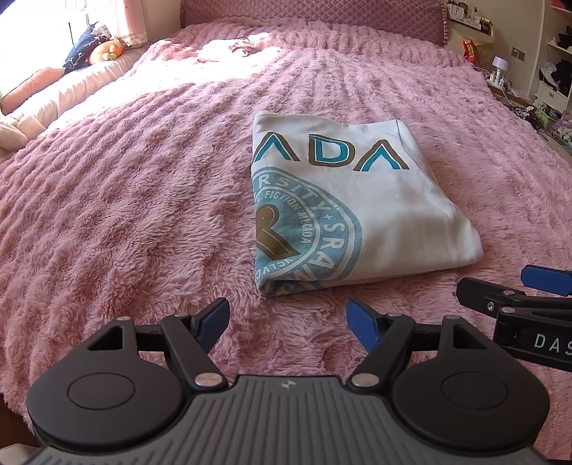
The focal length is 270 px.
A straight line from the pink fluffy bedspread at [125, 197] to the spot at [162, 268] would be 159 millimetres long.
A straight line from the spot at [442, 50] to the white T-shirt at [350, 200] would be 1591 millimetres long.
A straight line from the spot at [274, 302] to the spot at [304, 42] would be 1509 millimetres long.
A straight line from the spot at [75, 253] to the spot at [104, 246] would be 47 millimetres long.
The distance from the camera to the pink fluffy bedspread at [125, 197] comes out to 331 millimetres.
The white T-shirt at [350, 200] appears at a camera distance of 287 millimetres.
